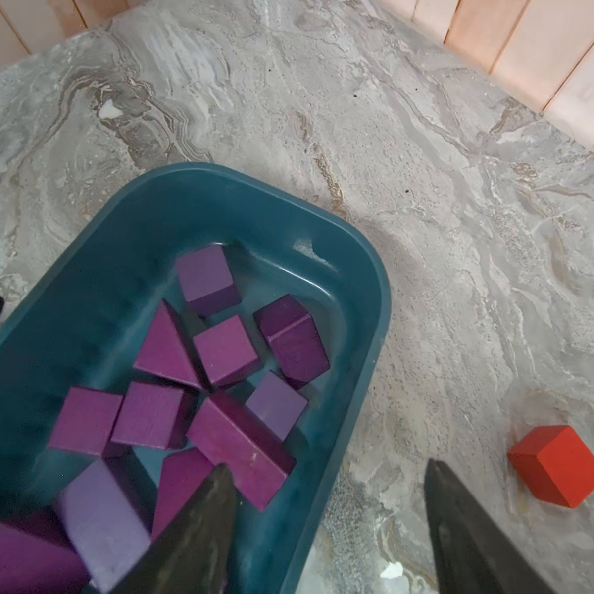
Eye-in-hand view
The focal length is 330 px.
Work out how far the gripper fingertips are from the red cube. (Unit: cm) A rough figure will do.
About 16 cm.
